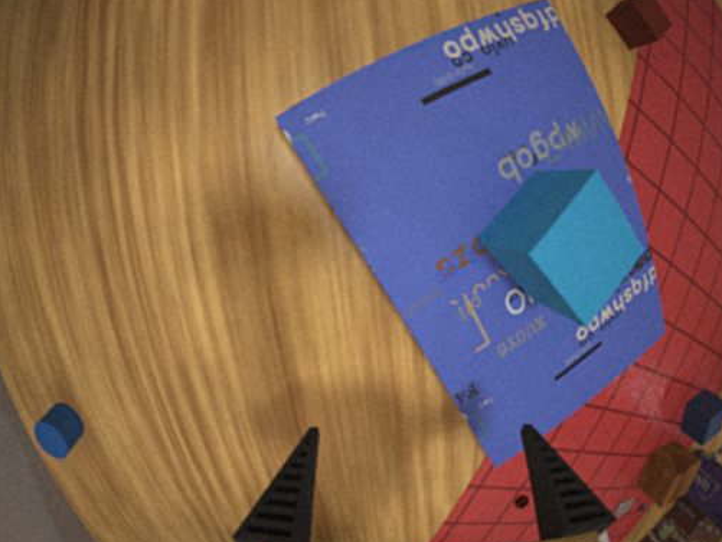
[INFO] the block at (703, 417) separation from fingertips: 29.0 cm
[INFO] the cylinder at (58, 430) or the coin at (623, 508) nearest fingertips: The cylinder
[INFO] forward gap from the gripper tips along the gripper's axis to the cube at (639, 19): 11.5 cm
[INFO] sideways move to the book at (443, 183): 1.0 cm to the right
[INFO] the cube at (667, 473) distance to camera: 22.8 cm
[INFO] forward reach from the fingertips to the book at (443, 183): 7.0 cm
